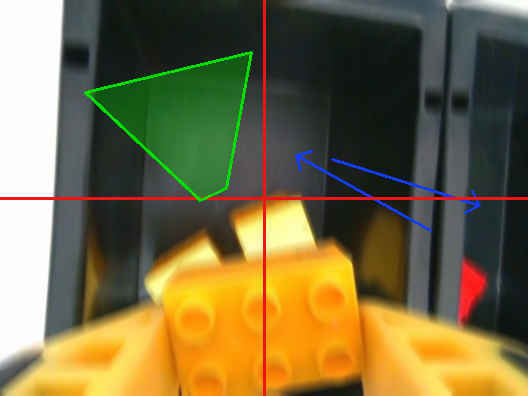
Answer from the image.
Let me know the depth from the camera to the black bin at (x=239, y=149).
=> around 6.8 inches
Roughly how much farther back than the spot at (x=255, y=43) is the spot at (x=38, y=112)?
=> around 0.9 inches
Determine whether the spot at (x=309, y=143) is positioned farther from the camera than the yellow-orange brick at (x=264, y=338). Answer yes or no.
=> yes
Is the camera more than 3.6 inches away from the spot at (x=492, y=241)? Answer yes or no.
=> yes
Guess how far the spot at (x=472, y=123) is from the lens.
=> around 7.8 inches
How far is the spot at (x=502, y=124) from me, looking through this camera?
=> around 8.0 inches
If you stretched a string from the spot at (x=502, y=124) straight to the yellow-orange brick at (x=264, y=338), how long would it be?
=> around 8.3 inches
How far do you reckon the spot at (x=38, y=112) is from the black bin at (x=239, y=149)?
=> around 3.9 inches
